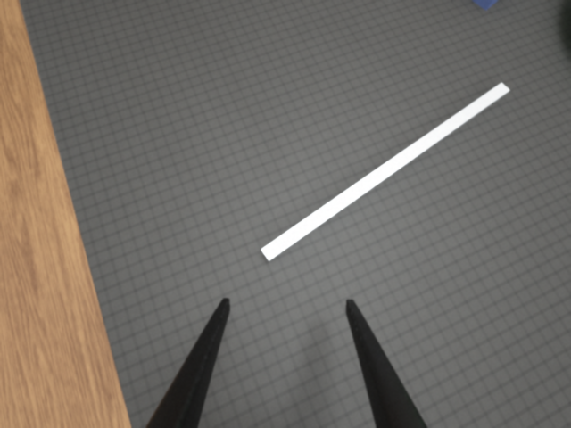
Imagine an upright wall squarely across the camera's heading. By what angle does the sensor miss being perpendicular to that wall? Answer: Approximately 18 degrees
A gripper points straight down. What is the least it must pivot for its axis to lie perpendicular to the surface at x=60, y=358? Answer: Approximately 0 degrees
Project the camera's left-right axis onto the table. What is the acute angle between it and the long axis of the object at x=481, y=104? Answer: Approximately 36 degrees
